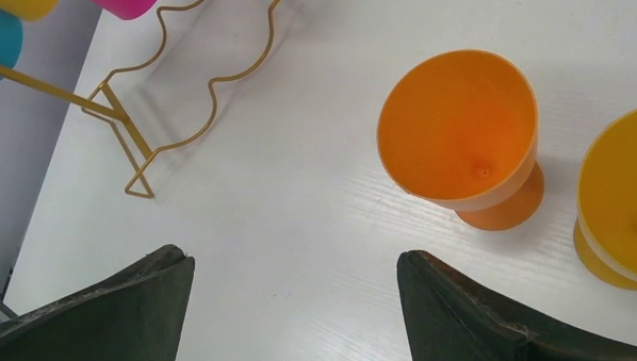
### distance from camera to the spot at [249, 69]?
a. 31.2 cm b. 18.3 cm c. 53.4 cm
c. 53.4 cm

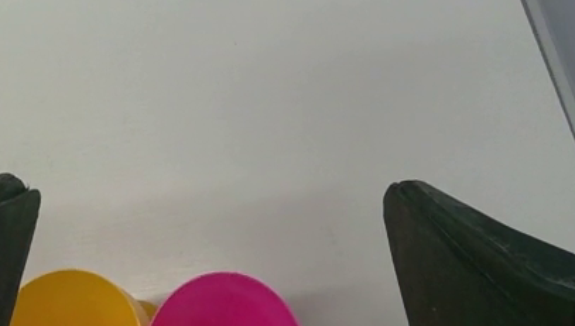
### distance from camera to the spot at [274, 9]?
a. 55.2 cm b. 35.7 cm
a. 55.2 cm

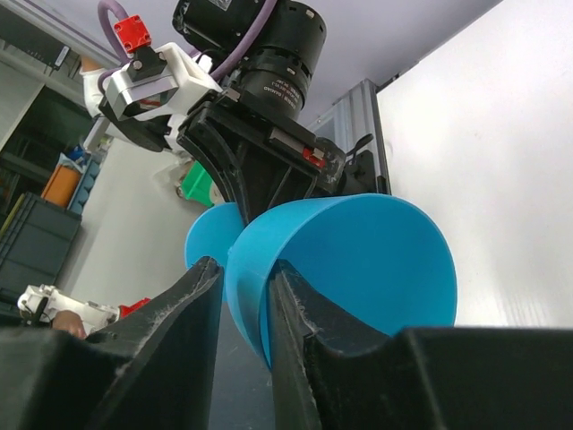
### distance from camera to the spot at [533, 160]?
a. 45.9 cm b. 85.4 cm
a. 45.9 cm

